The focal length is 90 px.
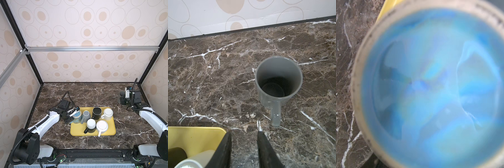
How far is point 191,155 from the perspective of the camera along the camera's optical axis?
23.2 centimetres

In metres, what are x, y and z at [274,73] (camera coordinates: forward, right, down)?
(0.231, 0.054, -0.023)

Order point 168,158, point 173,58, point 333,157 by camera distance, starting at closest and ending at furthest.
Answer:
point 168,158
point 333,157
point 173,58

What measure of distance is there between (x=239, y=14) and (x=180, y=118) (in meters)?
0.41

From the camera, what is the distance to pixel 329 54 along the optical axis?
1.009ft

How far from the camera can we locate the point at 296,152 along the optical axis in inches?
8.77

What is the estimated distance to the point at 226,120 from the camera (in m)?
0.26

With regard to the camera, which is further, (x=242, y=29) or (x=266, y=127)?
(x=242, y=29)

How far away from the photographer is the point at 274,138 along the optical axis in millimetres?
236

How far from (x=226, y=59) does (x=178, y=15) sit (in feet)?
0.90

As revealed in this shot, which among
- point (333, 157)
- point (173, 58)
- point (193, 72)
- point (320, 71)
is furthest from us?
point (173, 58)

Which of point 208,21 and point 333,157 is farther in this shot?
point 208,21

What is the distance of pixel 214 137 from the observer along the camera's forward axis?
0.24 metres

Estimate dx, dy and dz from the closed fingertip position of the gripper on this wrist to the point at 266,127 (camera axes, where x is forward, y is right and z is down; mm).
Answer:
(151, 45, 56)

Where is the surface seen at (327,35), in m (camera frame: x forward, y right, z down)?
(0.334, 0.249, -0.151)

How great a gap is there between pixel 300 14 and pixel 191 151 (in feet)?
1.85

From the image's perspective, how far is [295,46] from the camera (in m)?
0.33

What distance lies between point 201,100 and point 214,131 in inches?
3.96

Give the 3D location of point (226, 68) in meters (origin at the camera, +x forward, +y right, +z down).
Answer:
(0.325, -0.090, -0.050)

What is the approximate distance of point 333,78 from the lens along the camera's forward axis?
27.8 centimetres

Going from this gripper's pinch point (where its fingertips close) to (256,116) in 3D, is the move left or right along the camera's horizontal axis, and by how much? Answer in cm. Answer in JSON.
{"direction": "right", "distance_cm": 2.1}

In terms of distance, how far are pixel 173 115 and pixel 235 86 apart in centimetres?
21.5

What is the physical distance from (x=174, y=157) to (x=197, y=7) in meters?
0.46

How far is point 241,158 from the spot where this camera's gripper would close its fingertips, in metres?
0.18

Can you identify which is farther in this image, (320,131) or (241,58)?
(241,58)

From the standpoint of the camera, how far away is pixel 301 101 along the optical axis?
262mm

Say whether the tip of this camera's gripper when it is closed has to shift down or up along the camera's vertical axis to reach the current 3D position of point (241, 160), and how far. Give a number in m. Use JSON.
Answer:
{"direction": "down", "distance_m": 0.121}
